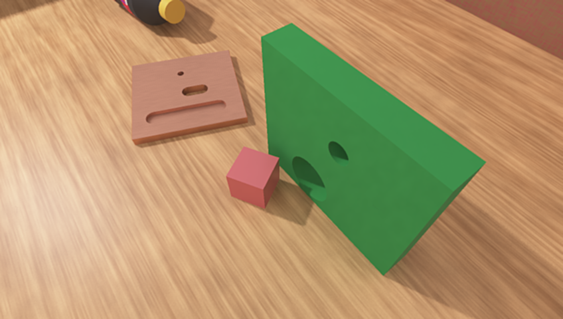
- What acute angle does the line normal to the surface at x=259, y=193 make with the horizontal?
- 0 deg
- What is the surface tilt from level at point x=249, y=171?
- 0 deg
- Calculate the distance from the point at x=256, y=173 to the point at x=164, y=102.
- 6.1 inches
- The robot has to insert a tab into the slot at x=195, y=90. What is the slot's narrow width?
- 0.6 inches
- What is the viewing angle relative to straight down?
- 35 deg
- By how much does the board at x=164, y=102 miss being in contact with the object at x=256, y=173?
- 2.3 inches
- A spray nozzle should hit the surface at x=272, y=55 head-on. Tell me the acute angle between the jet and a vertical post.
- 90 deg
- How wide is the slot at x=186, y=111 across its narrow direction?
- 0.7 inches
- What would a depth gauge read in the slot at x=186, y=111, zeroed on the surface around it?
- 0.2 inches
